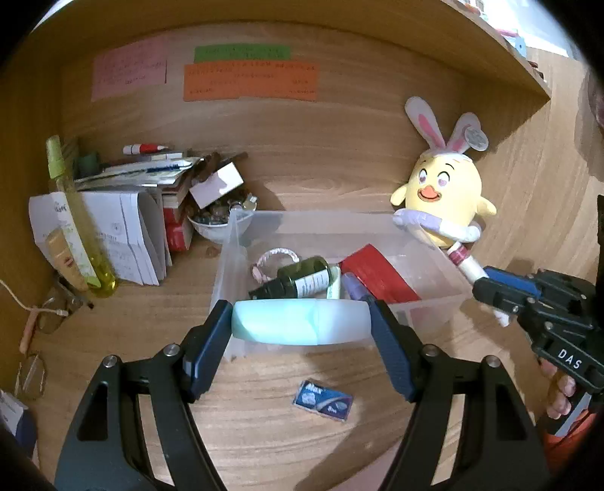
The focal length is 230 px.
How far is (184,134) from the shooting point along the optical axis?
0.299 m

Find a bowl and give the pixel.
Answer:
[217,227]

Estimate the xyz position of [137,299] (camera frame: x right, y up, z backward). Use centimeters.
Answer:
(-21.0, -7.1, -23.7)

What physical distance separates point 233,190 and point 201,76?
19.4 cm

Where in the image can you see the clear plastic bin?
[227, 287]

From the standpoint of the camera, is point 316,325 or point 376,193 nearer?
point 316,325

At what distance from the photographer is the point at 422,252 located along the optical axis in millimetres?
289

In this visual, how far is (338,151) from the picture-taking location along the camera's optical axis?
1.239 feet

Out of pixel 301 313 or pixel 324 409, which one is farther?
pixel 324 409

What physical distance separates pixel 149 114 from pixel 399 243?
450mm

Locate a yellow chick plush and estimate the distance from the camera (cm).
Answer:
[442, 204], 32.1 cm

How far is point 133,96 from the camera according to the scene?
0.764ft

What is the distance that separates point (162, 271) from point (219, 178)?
0.485ft

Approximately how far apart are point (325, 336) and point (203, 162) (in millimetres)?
278

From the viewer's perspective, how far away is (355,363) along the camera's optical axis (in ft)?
0.687

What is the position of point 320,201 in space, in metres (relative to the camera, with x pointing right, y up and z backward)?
(0.035, 0.079, -0.429)

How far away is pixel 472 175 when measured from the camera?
29.9 cm

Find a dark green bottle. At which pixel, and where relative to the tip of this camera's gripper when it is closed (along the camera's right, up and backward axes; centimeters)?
(302, 281), offset (0.1, -0.5, -11.1)

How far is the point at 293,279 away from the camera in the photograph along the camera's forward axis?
9.48 inches

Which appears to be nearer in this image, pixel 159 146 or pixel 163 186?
pixel 163 186

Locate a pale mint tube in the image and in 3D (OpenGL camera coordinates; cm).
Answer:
(300, 321), at (0.0, -3.8, -10.8)

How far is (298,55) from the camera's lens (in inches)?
10.43

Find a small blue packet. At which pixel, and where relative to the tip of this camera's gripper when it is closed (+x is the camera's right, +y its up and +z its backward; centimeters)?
[323, 399], offset (1.9, -10.2, -4.0)
